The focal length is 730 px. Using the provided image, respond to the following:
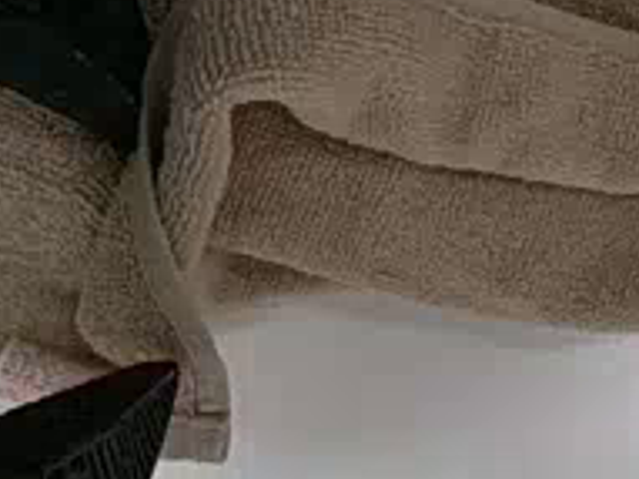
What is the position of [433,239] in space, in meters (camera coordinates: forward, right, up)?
(0.229, 0.036, 0.000)

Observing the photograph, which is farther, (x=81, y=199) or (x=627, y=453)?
(x=627, y=453)

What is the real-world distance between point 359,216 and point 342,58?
0.058 m

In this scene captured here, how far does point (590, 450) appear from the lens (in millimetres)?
270

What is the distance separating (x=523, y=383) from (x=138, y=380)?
0.446ft

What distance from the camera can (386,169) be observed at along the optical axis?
0.732 feet

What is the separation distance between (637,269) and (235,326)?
0.435 ft

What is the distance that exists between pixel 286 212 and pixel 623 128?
0.338 feet

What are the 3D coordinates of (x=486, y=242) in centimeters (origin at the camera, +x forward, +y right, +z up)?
(22.9, 5.4, -0.1)

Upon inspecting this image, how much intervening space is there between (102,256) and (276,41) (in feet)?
0.277

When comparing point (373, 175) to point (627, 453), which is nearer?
point (373, 175)

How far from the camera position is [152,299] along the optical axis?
22.0cm

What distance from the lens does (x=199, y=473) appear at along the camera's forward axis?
257 millimetres

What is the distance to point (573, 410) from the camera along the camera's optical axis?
26.3 centimetres

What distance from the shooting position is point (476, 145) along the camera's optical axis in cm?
20.5

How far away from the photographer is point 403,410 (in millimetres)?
256

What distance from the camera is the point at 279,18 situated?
0.179m

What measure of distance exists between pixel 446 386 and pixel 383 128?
102mm

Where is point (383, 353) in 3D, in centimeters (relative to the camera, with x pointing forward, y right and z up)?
(24.8, 2.2, -3.9)

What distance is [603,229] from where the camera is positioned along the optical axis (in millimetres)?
226
